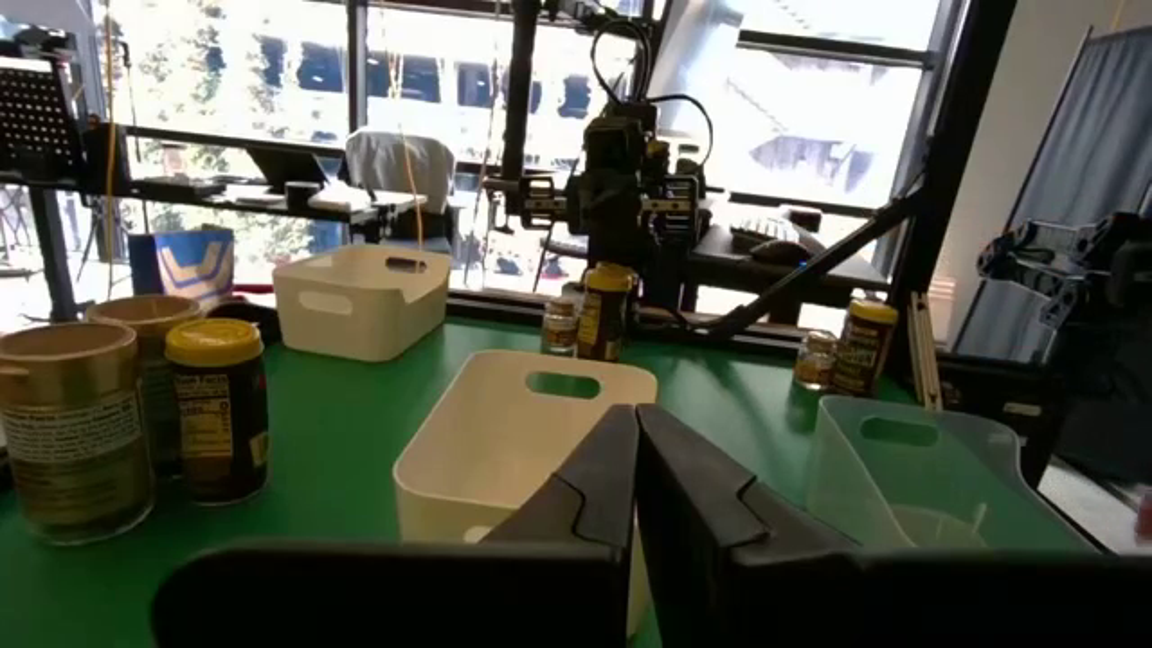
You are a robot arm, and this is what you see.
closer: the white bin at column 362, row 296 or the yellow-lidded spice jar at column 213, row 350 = The yellow-lidded spice jar.
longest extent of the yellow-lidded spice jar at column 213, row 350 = 4.6in.
